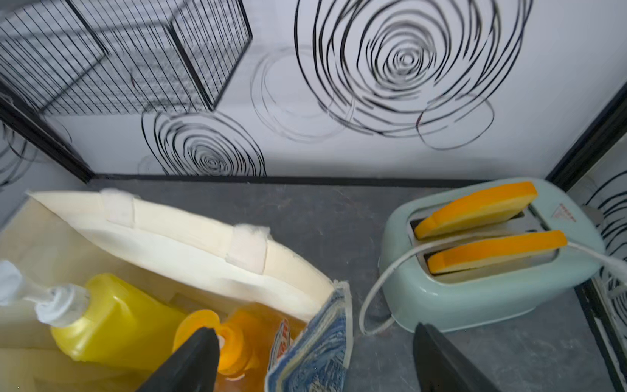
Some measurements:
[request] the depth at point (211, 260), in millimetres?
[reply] about 244 millimetres
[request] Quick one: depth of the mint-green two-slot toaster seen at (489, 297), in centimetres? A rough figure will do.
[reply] about 27 centimetres
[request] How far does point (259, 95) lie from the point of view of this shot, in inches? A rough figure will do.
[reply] about 19 inches
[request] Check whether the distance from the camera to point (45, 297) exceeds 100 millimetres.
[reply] yes
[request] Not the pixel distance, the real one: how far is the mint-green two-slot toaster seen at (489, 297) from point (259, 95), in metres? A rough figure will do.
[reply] about 0.46 metres
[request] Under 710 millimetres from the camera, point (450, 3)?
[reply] yes
